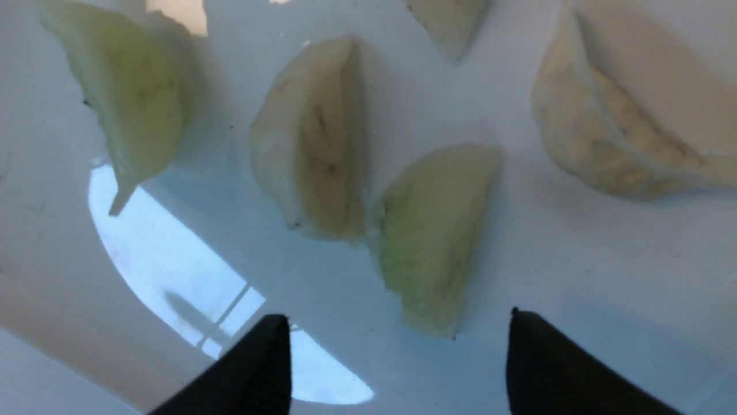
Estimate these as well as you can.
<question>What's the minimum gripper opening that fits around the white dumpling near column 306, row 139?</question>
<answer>Approximately 32 mm.</answer>
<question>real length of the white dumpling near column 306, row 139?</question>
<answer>Estimated 51 mm.</answer>
